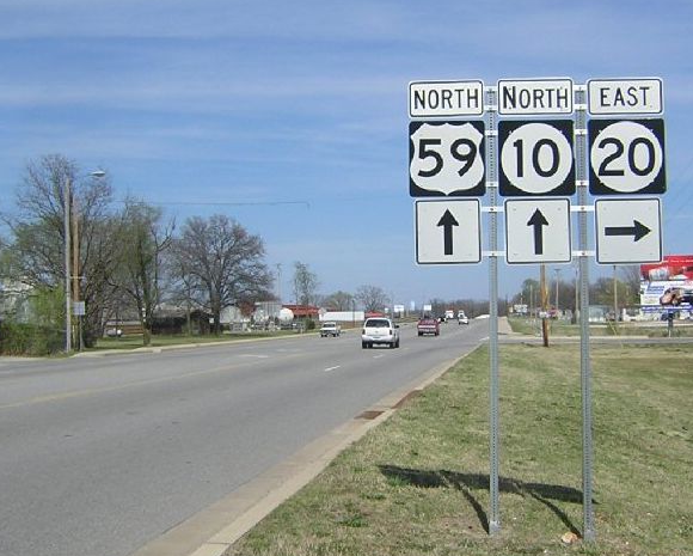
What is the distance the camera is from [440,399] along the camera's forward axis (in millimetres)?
16216

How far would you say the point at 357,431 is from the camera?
1212 cm

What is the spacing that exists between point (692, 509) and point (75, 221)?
41.7 metres

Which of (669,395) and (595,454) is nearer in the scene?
(595,454)

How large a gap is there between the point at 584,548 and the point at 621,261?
2.06m

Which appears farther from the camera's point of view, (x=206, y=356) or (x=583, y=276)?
(x=206, y=356)

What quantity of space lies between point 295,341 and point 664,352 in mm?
29930

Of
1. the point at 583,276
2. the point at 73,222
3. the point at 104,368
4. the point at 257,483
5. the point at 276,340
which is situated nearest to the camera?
the point at 583,276

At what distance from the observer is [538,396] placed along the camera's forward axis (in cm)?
1812

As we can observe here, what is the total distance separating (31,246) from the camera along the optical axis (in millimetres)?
57124

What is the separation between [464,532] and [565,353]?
34321 millimetres

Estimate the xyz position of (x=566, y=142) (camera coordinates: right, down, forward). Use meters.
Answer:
(1.66, -1.02, 6.44)

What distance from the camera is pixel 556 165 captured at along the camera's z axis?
6431 mm

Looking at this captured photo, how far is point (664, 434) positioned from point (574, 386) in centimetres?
707

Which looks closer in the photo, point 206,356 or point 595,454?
point 595,454

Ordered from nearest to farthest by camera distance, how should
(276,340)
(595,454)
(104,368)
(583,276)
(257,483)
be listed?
(583,276) < (257,483) < (595,454) < (104,368) < (276,340)

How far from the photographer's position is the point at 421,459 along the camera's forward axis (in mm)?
9733

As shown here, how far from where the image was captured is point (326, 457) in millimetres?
9899

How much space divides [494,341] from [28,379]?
19.6 m

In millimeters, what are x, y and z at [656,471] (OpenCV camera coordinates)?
(3778, 2359, 10409)

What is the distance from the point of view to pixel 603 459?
35.3 feet

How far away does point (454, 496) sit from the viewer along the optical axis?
7.63 m

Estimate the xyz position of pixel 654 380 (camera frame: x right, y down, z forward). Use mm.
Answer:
(9456, 3158, 26252)
